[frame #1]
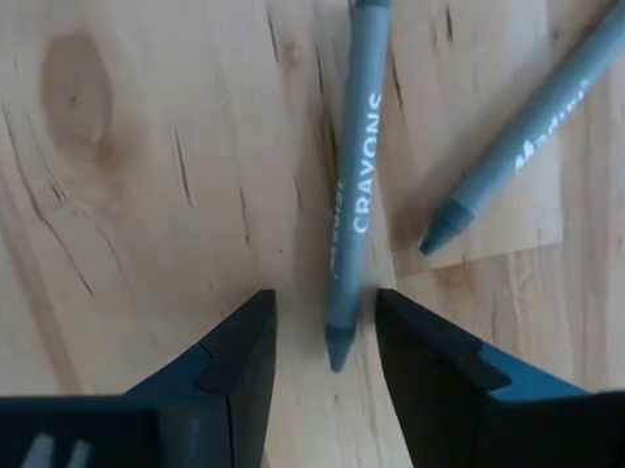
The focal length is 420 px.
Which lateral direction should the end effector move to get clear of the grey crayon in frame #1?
Left.
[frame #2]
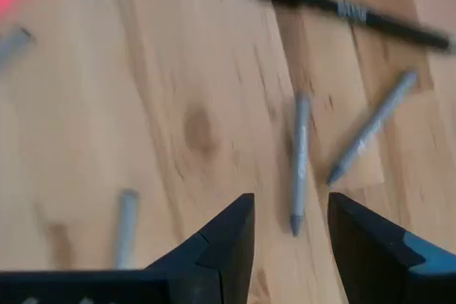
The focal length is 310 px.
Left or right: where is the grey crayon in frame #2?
Right.
